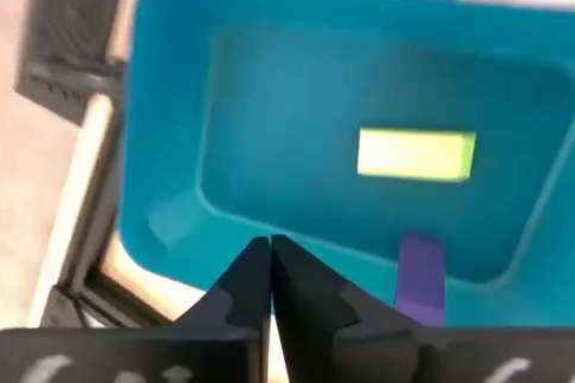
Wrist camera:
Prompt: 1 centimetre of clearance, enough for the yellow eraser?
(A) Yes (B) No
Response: B

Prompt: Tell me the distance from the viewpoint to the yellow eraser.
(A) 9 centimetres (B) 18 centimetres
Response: B

